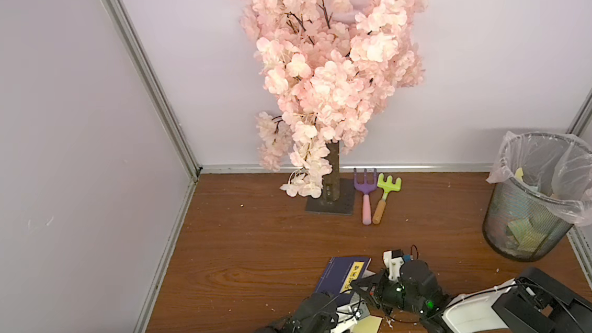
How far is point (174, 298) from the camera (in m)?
0.971
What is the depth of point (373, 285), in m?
0.816
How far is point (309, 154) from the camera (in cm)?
76.6
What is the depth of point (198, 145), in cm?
121.7
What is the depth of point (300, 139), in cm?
74.5
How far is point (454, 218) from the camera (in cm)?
110.9
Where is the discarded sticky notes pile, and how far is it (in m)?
(529, 239), 0.917 m
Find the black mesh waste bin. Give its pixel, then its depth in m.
(519, 223), 0.941 m
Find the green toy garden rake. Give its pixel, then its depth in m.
(386, 187), 1.187 m
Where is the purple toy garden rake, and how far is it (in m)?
(365, 187), 1.187 m
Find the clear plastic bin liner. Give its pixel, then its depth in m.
(565, 174), 0.949 m
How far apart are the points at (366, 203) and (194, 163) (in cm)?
59.1
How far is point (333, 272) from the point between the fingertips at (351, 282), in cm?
9.0
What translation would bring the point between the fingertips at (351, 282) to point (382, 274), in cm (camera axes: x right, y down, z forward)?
6.8, -3.4, -7.5
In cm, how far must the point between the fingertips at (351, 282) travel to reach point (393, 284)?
12.1
